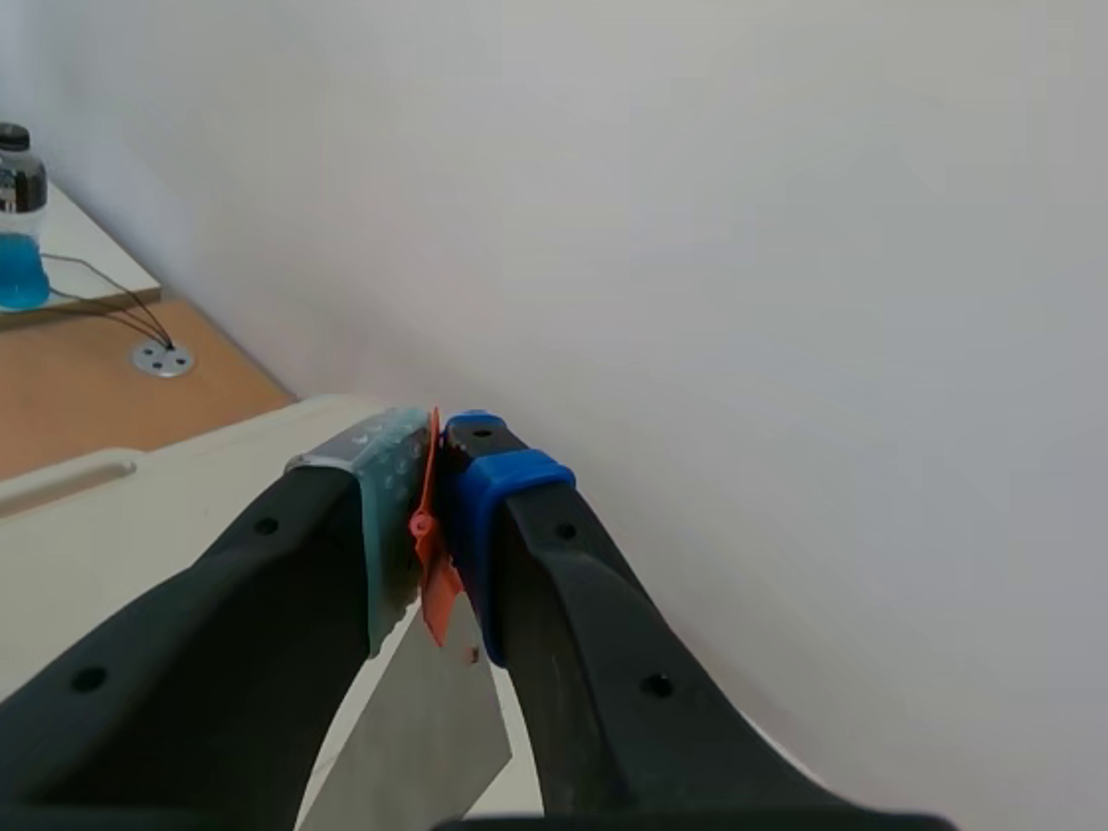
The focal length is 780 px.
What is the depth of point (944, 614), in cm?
58.4
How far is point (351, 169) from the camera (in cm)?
82.6
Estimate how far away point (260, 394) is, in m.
1.00
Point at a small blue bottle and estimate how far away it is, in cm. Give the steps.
Position in the image: (12, 173)
Endpoints: (11, 123), (15, 309)
Apparent span = √((15 − 11)² + (309 − 123)²) = 186 px
Actual span ≈ 22.7 cm
Distance = focal length × actual span ÷ apparent span = 780 × 22.7 ÷ 186 = 95.2 cm
